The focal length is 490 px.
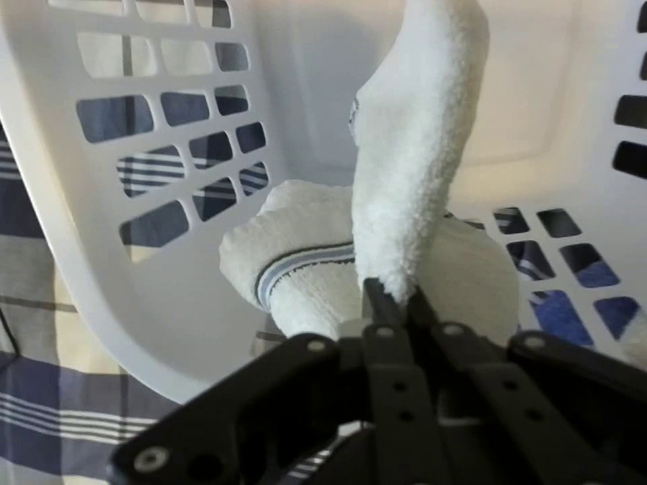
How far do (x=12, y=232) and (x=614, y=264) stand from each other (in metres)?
0.554

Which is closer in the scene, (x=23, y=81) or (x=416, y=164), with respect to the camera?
(x=416, y=164)

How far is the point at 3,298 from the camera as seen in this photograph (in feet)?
1.792

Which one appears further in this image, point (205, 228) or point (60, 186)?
point (205, 228)

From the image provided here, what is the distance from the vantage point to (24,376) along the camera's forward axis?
580 millimetres

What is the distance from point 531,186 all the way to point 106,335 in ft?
1.153

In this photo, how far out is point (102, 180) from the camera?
9.45 inches

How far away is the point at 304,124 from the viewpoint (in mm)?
444

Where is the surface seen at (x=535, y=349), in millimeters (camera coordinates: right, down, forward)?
(50, 25, 119)

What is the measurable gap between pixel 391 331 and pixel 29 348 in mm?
576

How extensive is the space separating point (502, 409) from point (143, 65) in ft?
1.441

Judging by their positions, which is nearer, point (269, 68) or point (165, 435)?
point (165, 435)

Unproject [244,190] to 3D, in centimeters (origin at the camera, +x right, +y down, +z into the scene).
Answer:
(-6.3, -4.1, 39.4)

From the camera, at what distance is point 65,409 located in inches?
23.09

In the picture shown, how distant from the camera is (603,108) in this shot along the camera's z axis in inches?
15.61

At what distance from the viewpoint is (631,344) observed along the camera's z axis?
0.850ft

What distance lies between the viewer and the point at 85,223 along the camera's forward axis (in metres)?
0.227

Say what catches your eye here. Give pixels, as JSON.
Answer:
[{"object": "blue band", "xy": [308, 260]}]
